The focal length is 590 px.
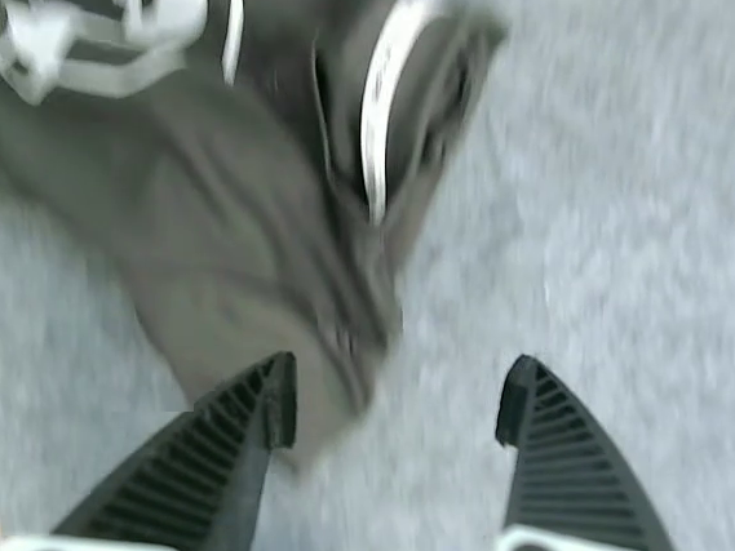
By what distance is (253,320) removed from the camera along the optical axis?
26.4 centimetres

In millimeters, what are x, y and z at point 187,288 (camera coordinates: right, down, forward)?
(-81, 6, 262)

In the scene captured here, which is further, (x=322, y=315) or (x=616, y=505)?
(x=322, y=315)

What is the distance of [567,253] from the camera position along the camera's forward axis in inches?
10.27

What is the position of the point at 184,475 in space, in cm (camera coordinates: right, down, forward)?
(-2.8, 3.1, 9.1)

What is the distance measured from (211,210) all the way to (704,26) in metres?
0.231

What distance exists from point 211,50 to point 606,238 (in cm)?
19.3

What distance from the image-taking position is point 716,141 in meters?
0.260

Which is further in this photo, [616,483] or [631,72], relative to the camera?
[631,72]

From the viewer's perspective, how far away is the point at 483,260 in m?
0.261

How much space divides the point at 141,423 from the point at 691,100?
0.281 meters

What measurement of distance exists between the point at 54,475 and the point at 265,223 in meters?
0.149

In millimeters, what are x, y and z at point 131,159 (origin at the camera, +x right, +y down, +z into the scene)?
(-106, -52, 261)

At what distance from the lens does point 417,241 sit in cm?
26.1

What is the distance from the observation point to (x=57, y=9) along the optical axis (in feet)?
0.816

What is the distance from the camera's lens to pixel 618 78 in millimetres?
260

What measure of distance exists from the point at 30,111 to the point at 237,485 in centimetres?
24.0

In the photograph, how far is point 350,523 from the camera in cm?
26.3

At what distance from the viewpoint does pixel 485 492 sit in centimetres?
26.2

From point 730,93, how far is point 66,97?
29.3cm
